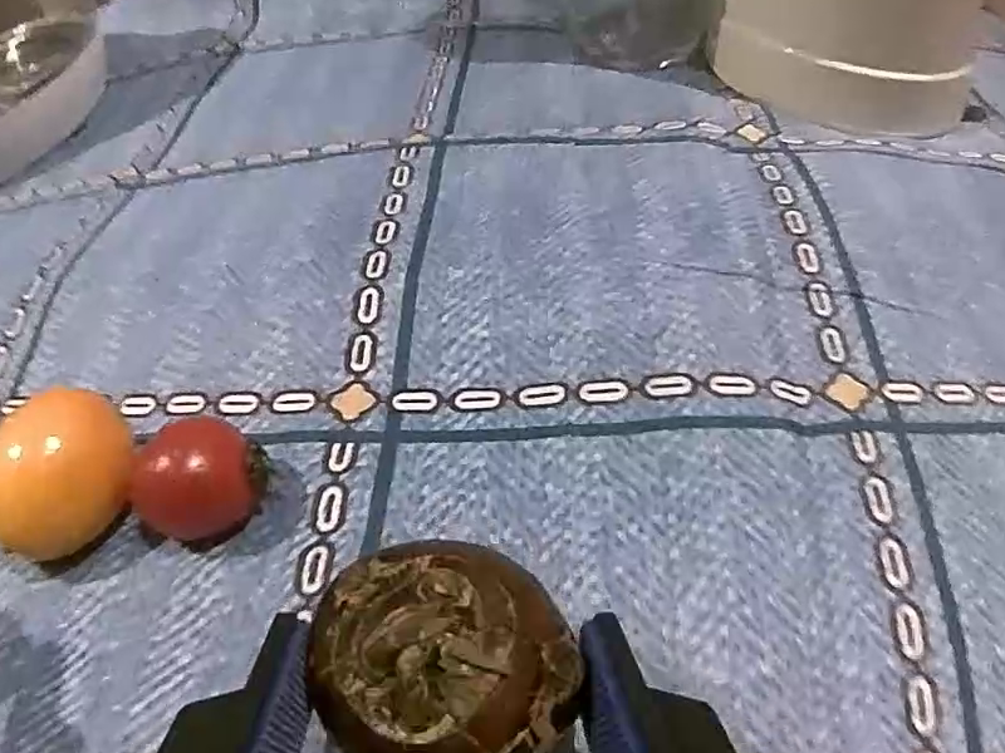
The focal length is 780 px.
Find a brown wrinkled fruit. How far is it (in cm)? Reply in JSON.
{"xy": [444, 664], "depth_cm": 10.4}
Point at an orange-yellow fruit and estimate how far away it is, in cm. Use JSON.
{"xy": [53, 477], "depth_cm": 16.0}
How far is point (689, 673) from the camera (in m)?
0.14
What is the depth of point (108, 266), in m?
0.25
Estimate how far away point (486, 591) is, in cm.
11.0
